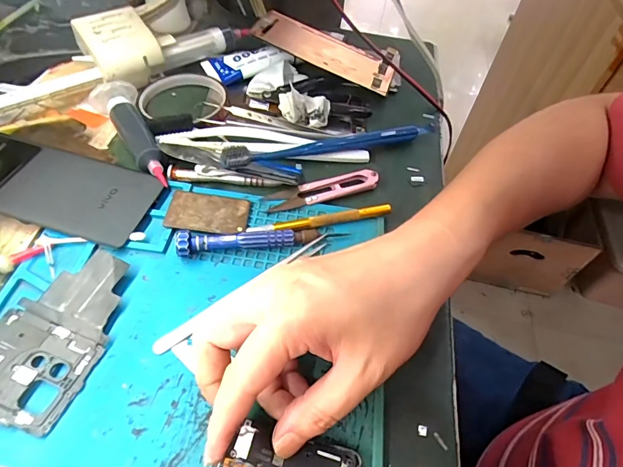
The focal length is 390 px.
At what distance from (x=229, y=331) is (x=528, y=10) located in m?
0.98

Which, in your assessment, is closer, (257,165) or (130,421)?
(130,421)

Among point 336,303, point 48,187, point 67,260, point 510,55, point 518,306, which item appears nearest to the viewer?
point 336,303

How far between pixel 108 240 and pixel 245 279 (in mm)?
102

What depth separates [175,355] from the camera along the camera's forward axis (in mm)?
238

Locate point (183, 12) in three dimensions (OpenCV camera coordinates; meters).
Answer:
(-0.161, -0.276, 0.490)

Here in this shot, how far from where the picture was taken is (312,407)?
0.19 metres

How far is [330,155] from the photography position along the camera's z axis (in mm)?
353

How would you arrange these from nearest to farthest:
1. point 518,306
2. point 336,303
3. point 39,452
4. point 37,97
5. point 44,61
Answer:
point 336,303 < point 39,452 < point 37,97 < point 44,61 < point 518,306

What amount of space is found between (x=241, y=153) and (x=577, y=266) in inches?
42.44

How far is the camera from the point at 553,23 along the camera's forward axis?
32.07 inches

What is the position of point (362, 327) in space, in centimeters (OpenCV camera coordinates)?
(2.3, 4.2, 17.7)

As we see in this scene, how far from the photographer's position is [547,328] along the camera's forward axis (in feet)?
3.64

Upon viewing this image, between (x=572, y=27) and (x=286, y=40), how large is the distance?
67.9 centimetres

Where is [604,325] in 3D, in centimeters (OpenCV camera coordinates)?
(82.8, 26.1, 110.8)

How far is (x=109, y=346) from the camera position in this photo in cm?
23.9

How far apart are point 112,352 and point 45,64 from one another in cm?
33.3

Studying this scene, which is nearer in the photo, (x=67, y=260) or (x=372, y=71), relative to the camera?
(x=67, y=260)

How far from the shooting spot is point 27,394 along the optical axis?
0.21 metres

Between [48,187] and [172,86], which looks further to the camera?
[172,86]

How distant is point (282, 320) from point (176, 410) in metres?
0.10

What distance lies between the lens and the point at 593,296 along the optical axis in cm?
116.6

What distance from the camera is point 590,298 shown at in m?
1.17
